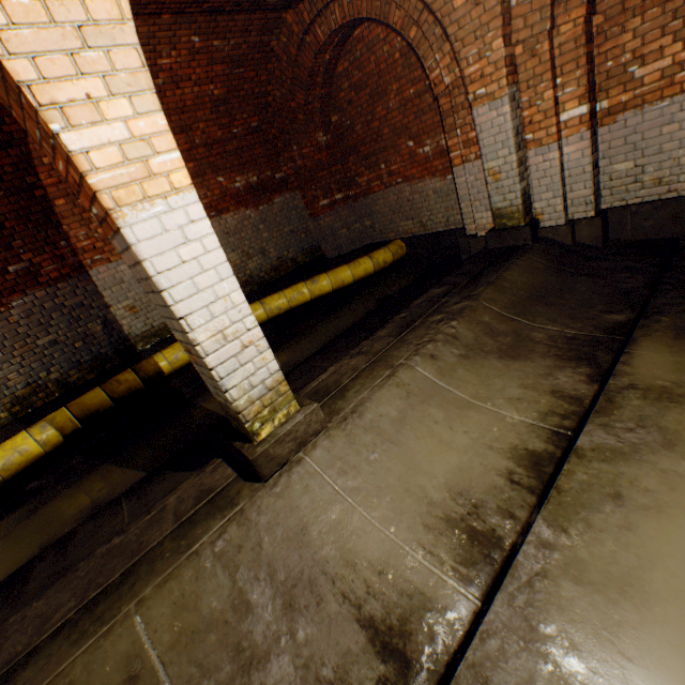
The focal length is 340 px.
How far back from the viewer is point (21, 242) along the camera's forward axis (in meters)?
5.12

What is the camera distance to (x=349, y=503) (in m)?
2.26

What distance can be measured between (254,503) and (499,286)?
3367mm

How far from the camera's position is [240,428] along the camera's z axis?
260 centimetres

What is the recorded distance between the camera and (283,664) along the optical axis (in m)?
1.68

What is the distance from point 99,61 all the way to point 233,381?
1781mm

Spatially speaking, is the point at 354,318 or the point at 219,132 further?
the point at 219,132

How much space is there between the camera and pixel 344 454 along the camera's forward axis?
2512mm

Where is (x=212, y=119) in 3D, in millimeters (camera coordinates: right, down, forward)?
(-2395, -4110, 6309)

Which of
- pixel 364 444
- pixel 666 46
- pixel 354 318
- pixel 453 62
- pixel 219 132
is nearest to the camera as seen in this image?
pixel 364 444

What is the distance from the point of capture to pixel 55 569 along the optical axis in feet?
9.36

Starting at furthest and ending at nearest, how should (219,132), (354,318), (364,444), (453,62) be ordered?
(219,132) > (354,318) > (453,62) > (364,444)

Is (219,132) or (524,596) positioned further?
(219,132)

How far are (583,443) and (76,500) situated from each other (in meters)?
5.19

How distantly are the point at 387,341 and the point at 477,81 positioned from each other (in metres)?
3.43

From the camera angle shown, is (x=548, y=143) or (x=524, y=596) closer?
(x=524, y=596)

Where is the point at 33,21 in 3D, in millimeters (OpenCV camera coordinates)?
(-1314, -1365, 1458)

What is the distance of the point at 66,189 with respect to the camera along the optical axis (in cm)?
529

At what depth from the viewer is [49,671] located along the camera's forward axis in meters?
1.75

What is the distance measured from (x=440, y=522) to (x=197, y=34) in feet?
23.1

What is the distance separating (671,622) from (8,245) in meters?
7.71

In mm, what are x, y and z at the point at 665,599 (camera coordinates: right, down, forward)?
(1444, 1152, 1532)

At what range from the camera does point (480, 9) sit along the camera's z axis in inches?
148
